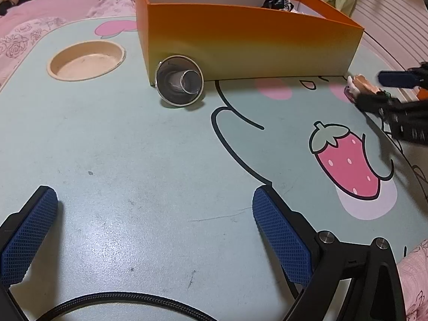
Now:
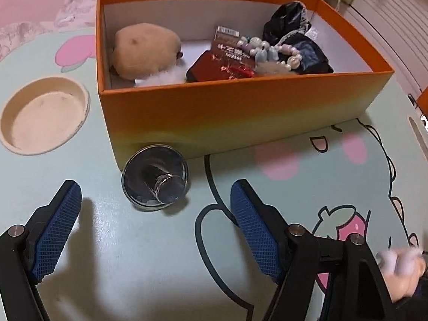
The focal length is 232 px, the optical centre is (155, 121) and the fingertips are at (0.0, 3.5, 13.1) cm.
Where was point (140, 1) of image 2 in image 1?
out of view
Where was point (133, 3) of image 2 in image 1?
out of view
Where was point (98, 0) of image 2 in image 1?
out of view
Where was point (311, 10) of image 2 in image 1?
[297, 0]
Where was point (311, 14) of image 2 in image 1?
[296, 3]
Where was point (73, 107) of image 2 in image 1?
[109, 62]
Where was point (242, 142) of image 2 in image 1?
[245, 72]
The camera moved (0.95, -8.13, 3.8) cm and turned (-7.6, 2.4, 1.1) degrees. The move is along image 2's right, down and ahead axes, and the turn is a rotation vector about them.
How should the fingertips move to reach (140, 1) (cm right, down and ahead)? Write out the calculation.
In image 1: out of view, so can't triangulate
Depth ~ 17.3 cm
Right of the camera ~ -1.2 cm
Down from the camera ~ -9.9 cm
Offset = (right, down, depth) - fingertips = (-1.2, -9.9, 17.3) - (0.0, 3.5, 13.1) = (-1.2, -13.4, 4.2) cm
Between the fingers? no
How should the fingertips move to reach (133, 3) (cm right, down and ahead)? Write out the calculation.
In image 1: out of view, so can't triangulate
Depth ~ 17.2 cm
Right of the camera ~ -1.8 cm
Down from the camera ~ -9.7 cm
Offset = (right, down, depth) - fingertips = (-1.8, -9.7, 17.2) - (0.0, 3.5, 13.1) = (-1.8, -13.2, 4.1) cm
Between the fingers? no
